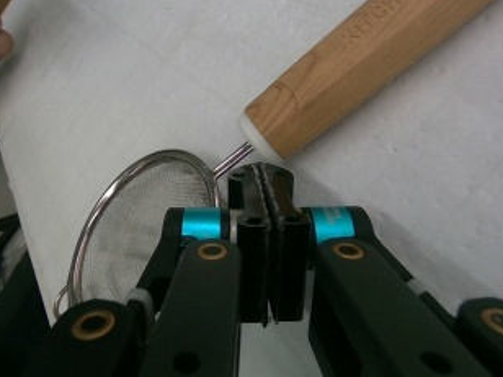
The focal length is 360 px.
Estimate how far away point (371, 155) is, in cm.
9.8
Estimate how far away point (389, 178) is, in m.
0.09
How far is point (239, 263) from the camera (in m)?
0.07
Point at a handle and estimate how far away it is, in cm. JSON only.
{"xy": [371, 62], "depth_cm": 9.4}
